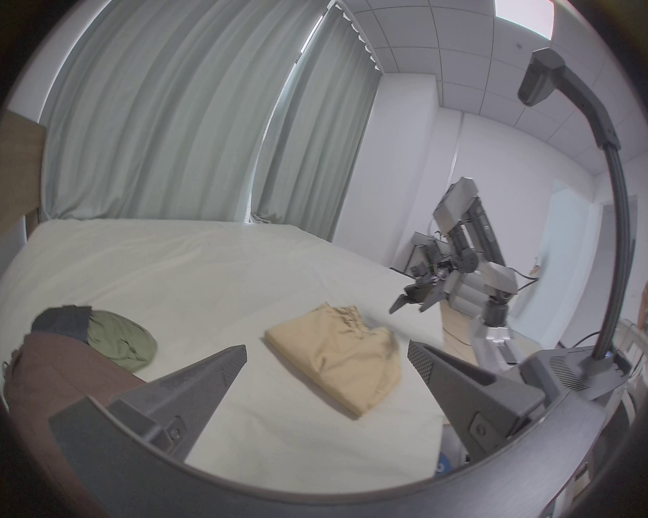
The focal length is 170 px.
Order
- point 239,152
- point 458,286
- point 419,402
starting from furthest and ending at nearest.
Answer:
1. point 458,286
2. point 239,152
3. point 419,402

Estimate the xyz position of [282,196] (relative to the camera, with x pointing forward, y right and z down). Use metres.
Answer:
(1.548, -0.378, -0.583)

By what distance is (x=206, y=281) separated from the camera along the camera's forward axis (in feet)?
1.442

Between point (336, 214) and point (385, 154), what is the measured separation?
1017mm

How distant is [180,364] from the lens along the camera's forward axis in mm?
208

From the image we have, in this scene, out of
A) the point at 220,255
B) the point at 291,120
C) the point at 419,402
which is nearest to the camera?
the point at 419,402

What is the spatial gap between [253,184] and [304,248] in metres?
0.703

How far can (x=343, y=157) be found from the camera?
1961 millimetres

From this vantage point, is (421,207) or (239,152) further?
(421,207)

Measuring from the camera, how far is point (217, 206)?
1.112m

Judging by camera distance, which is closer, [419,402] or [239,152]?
[419,402]

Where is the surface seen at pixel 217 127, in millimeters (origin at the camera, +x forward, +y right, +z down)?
(838, -672, -838)

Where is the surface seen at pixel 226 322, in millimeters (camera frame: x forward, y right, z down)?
(335, -209, 135)

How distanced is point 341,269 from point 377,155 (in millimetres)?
1889

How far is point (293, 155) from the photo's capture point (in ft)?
4.538

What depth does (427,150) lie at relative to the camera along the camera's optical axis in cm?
207.0

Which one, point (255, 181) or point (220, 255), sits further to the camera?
point (255, 181)

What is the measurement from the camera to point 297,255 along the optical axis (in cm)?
91.8

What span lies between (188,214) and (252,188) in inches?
20.58

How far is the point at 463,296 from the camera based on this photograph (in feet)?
6.266

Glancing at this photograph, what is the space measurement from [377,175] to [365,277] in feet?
5.682

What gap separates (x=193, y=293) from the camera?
373 millimetres

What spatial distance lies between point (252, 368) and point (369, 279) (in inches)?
28.52
